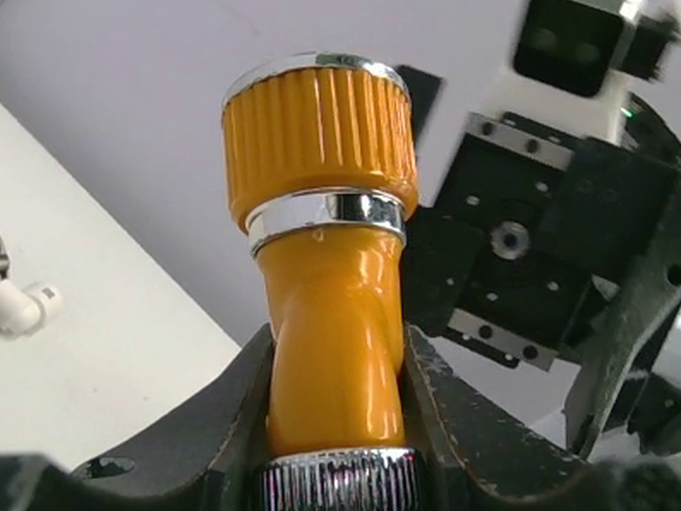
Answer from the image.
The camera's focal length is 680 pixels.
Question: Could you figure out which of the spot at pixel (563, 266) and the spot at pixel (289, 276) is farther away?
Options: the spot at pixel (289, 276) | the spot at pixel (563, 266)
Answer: the spot at pixel (563, 266)

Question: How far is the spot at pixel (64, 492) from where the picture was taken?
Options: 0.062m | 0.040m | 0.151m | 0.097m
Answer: 0.040m

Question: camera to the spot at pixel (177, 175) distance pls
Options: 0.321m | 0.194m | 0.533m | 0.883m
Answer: 0.883m

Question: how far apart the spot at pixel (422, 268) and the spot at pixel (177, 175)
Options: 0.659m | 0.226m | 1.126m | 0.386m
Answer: 0.659m

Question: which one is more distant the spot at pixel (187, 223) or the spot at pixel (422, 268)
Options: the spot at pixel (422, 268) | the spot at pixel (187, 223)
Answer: the spot at pixel (187, 223)

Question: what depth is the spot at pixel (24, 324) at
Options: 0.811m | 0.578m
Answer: 0.578m

